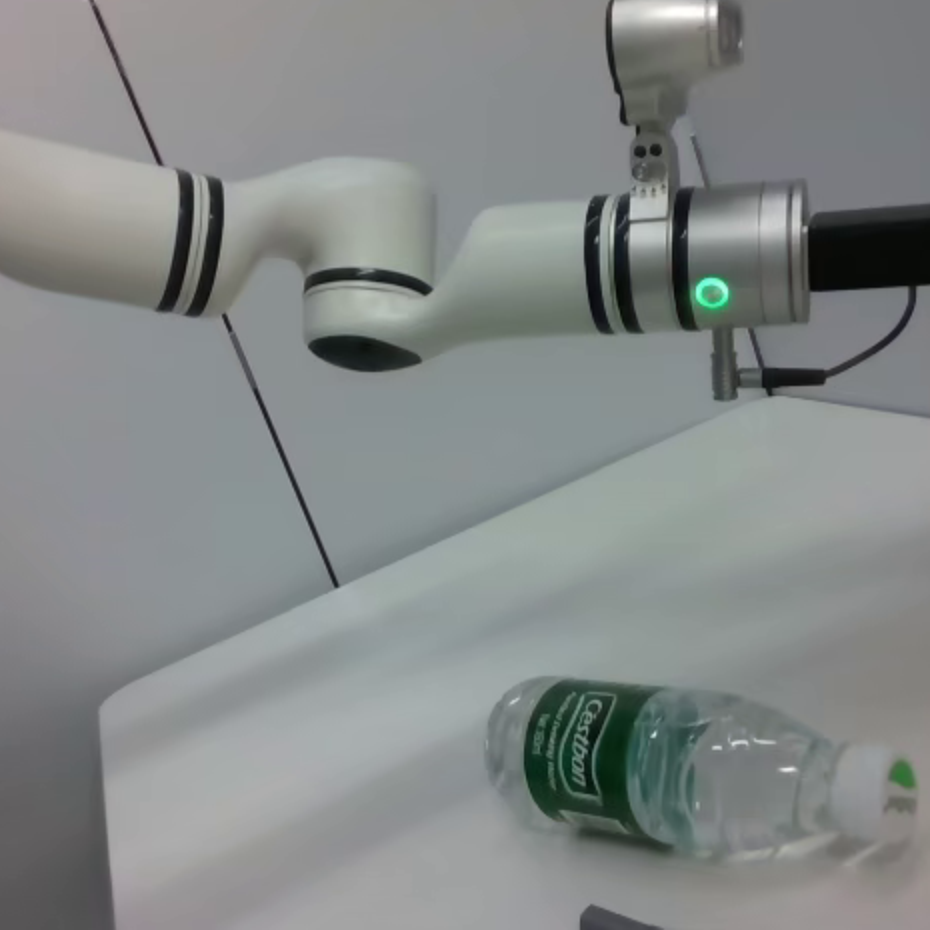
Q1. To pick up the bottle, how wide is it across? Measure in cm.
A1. 6.0 centimeters

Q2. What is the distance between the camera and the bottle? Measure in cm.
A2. 45.4 centimeters

